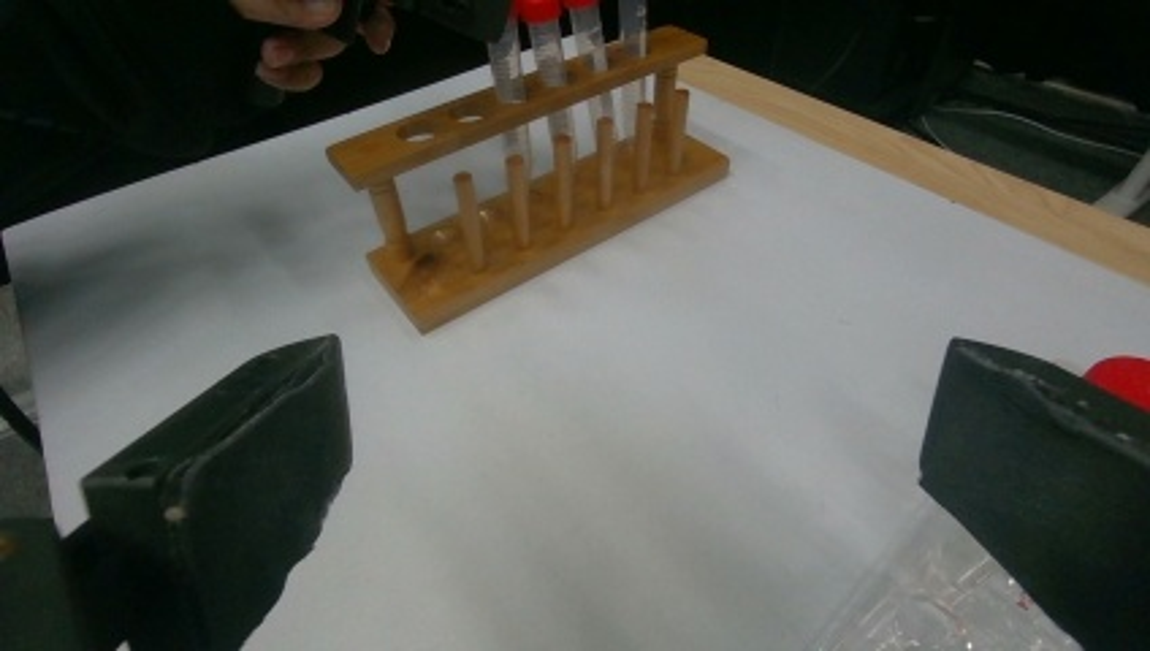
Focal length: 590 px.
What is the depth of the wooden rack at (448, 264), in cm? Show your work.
Physical span ≈ 19.3 cm
Edges: (385, 236), (684, 121)
Apparent span = √((684 − 385)² + (236 − 121)²) = 320 px
Depth = focal length × physical span ÷ apparent span = 590 × 19.3 ÷ 320 = 35.6 cm
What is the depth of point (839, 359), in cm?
29.6
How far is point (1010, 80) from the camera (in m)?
1.81
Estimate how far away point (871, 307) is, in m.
0.32
